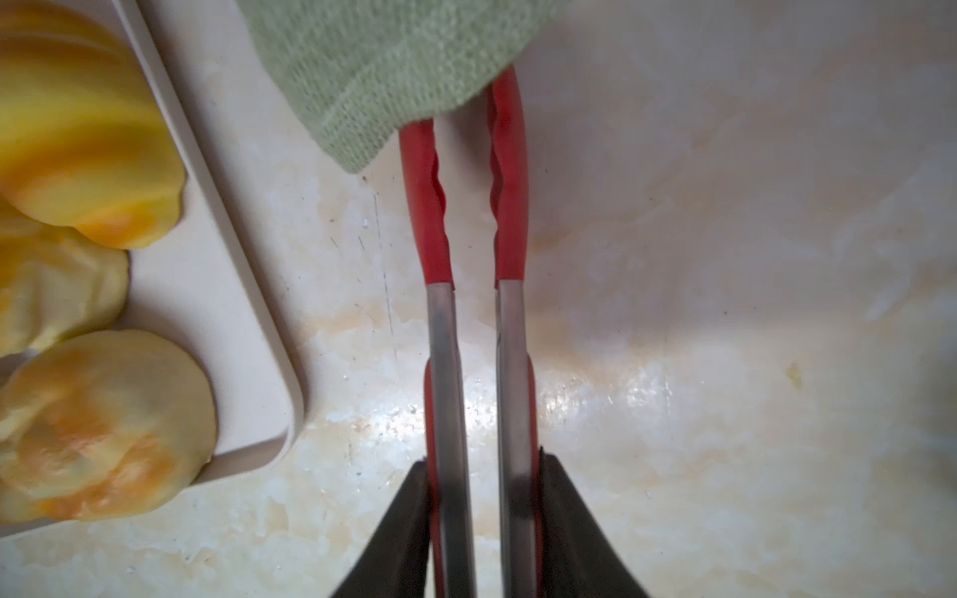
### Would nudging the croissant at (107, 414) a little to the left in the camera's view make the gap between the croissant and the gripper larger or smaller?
Larger.

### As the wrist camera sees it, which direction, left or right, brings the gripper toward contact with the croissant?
Left.

